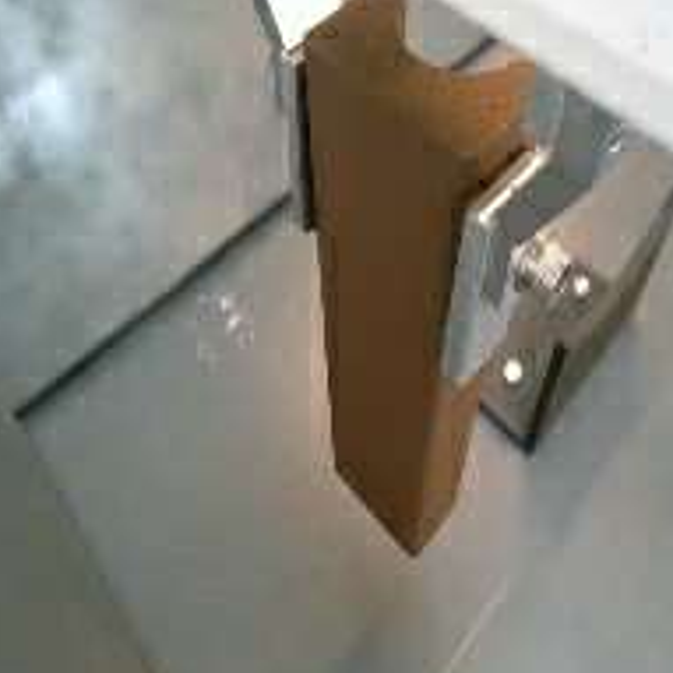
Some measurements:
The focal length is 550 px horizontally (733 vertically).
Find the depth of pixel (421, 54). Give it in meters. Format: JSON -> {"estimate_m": 0.48}
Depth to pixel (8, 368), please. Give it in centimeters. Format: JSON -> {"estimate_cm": 33}
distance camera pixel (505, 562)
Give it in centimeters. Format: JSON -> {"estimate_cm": 28}
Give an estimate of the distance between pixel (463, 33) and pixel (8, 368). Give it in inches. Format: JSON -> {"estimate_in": 17}
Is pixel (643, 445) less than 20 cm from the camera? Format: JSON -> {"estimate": false}
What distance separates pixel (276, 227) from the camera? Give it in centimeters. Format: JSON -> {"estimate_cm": 41}
